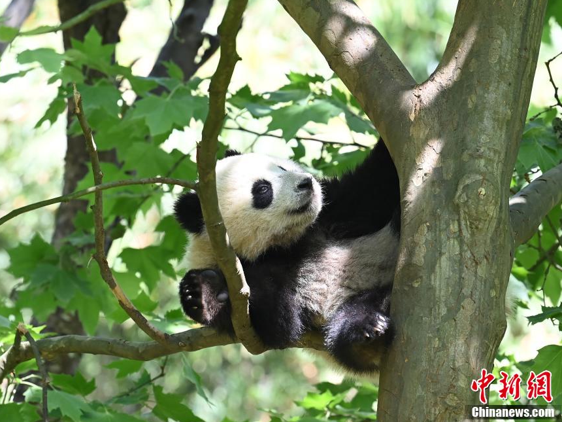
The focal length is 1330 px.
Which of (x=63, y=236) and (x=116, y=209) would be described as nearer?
(x=116, y=209)

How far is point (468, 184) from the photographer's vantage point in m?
3.89

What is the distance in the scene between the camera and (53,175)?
18.2 meters

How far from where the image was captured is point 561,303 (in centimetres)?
471

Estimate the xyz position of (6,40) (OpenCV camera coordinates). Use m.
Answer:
(-1.29, -0.80, 6.28)

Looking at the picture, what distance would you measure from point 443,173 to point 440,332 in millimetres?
540

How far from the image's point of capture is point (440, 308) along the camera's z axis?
3731mm

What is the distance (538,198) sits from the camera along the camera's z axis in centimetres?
480

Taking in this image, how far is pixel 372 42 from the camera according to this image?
15.0 feet

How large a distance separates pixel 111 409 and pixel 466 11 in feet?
8.06

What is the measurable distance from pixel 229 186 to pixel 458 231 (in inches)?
103

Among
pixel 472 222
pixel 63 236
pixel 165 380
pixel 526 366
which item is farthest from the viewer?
pixel 165 380

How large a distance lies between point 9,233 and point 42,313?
13177mm

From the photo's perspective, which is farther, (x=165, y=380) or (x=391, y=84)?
(x=165, y=380)

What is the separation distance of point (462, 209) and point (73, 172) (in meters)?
5.92

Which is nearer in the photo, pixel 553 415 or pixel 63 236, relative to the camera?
pixel 553 415

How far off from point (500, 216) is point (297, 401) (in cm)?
310

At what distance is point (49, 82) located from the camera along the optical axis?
6.86 meters

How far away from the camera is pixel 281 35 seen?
1886 cm

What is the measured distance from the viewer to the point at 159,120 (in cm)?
618

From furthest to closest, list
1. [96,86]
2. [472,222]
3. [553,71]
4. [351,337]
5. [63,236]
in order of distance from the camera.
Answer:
[553,71], [63,236], [96,86], [351,337], [472,222]

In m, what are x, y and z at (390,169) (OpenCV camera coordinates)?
(0.51, -0.19, 6.17)

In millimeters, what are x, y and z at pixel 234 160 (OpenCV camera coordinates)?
(-225, -246, 6531)
